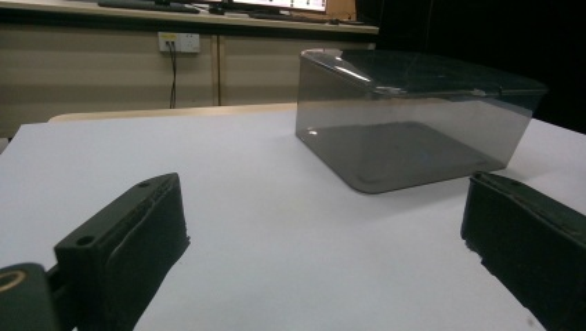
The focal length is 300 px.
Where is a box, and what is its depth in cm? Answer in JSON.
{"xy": [416, 127], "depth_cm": 26.0}
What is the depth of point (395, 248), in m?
0.221
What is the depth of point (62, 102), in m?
1.230
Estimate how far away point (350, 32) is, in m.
1.463
